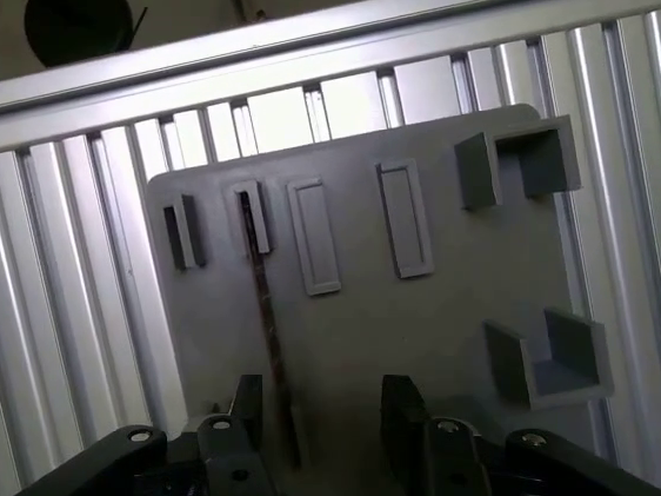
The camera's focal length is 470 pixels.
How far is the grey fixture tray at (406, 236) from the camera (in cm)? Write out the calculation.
True span ≈ 20.6 cm
Edge pixels: (178, 361), (566, 286)
Span in the image = √((566 − 178)² + (361 − 286)²) = 395 px
Distance from the camera = focal length × true span / span in the image = 470 × 20.6 / 395 = 24.5 cm
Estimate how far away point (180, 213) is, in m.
0.218
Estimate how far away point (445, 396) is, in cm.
24.2
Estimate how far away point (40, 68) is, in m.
1.049
